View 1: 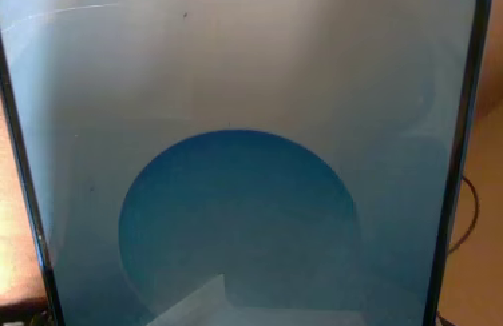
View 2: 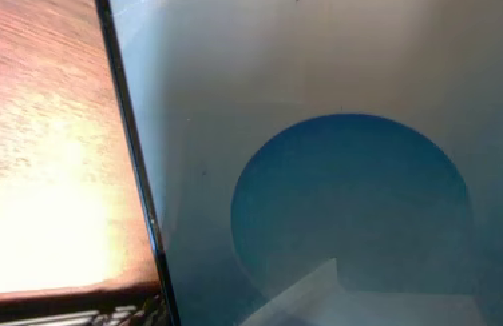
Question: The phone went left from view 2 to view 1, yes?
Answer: yes

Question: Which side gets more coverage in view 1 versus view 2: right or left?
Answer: right

